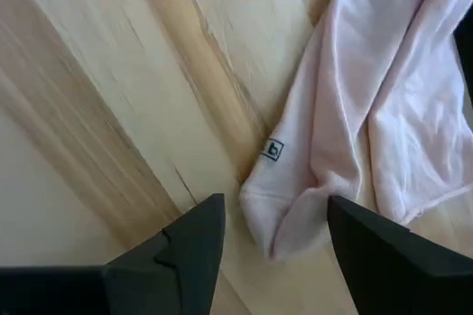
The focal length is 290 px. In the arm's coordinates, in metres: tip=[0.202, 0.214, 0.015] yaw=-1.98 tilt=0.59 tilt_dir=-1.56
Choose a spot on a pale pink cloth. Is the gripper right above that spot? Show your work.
Pale pink cloth: at (383, 125)
Spot straight below the gripper: (271, 203)
Gap right in the image ≈ 0.062 m
Gap up in the image ≈ 0.029 m
Image right, in the arm's axes = (cos(yaw), sin(yaw)) = (cos(-1.98), sin(-1.98)) = (-0.398, -0.917)
Image up, in the arm's axes = (-sin(yaw), cos(yaw)) = (0.917, -0.398)
Move = gap right × image right + gap up × image up = 0.062 × (-0.398, -0.917) + 0.029 × (0.917, -0.398) = (0.002, -0.068) m
Target = tip + move = (0.202, 0.214) + (0.002, -0.068) = (0.204, 0.146) m
Distance to move = √(0.002² + (-0.068)²) = 0.068 m
Lined up (within 0.02 m)? 0.068 ≥ 0.02, so no
